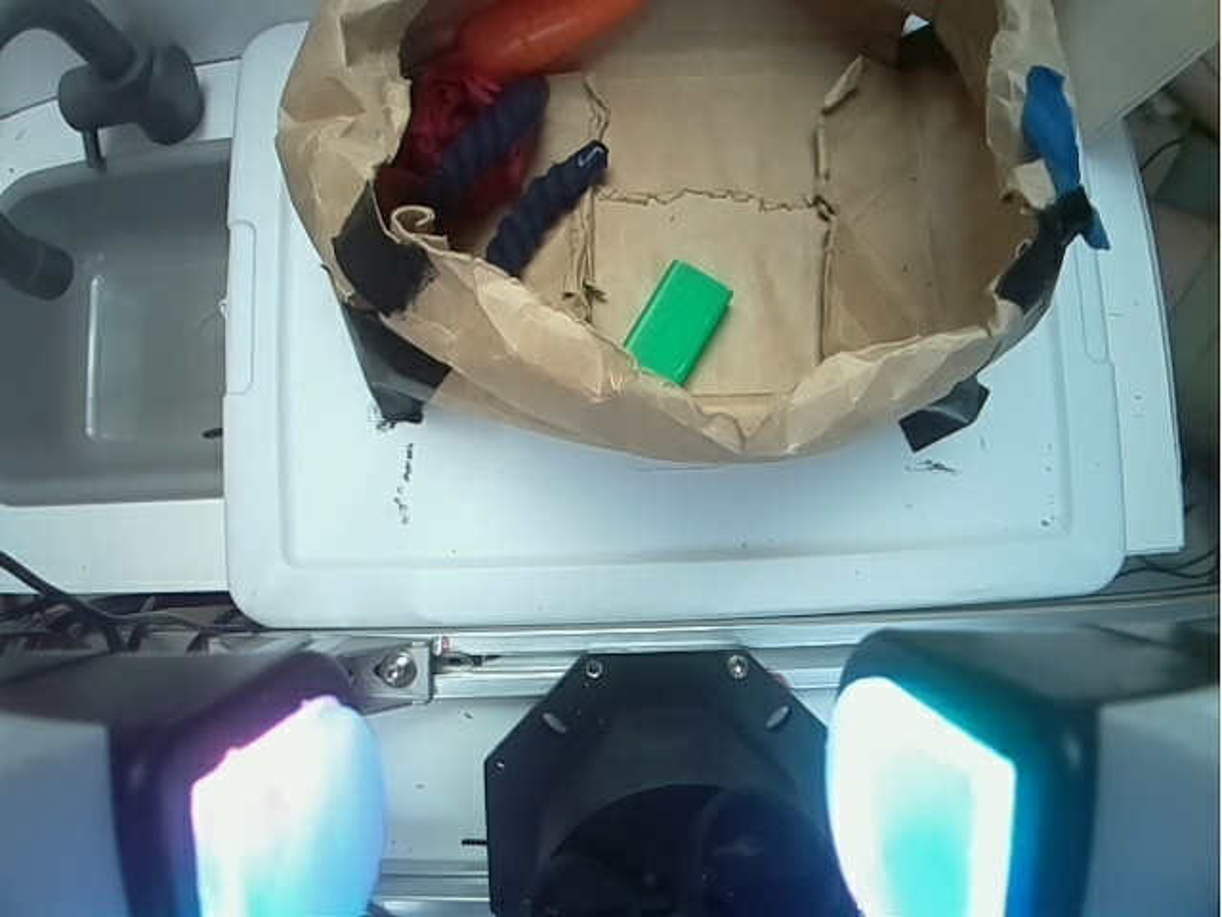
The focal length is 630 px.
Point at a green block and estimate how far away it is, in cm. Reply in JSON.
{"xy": [680, 319], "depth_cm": 26.2}
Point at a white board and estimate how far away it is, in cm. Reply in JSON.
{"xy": [669, 533], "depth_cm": 27.7}
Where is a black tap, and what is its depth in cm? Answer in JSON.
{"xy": [33, 260], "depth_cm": 32.3}
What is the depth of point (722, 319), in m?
0.278
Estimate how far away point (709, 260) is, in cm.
28.0
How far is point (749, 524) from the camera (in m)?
0.276
